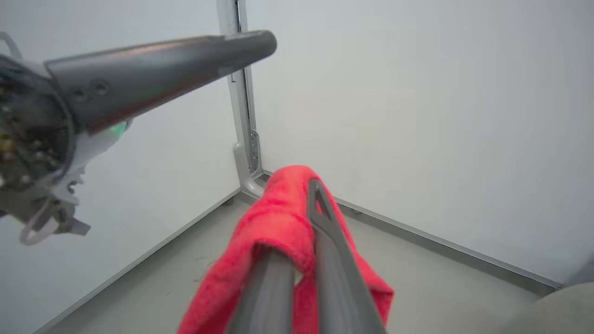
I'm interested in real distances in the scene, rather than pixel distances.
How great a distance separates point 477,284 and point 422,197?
27.3 cm

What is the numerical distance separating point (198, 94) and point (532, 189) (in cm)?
77.3

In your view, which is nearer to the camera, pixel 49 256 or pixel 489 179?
pixel 49 256

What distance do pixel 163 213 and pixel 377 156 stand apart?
57.8 centimetres

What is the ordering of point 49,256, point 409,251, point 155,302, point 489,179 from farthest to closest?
point 409,251
point 155,302
point 489,179
point 49,256

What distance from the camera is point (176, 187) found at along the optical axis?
59.4 cm

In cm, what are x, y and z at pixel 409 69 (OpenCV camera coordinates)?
(24.0, -20.8, 47.9)

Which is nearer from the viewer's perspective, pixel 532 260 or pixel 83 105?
pixel 83 105

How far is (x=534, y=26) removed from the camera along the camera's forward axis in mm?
350

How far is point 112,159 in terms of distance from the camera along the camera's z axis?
44.9 centimetres

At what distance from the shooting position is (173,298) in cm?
55.5

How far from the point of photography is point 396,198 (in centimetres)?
62.8

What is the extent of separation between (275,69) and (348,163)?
343 millimetres

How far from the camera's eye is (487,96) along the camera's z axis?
42.7 centimetres

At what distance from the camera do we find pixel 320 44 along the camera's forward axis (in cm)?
55.2

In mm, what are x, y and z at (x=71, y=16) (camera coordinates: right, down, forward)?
(-356, -239, 334)

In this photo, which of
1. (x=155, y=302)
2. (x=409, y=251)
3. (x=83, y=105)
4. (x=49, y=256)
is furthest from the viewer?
(x=409, y=251)

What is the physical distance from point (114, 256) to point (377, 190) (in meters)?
0.681

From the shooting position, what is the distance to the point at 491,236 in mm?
534

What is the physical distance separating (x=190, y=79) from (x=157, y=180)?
53.5 cm

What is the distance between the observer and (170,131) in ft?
1.747

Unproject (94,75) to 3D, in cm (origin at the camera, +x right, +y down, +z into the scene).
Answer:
(-7.4, -3.4, 8.0)

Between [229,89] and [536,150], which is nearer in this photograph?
[536,150]
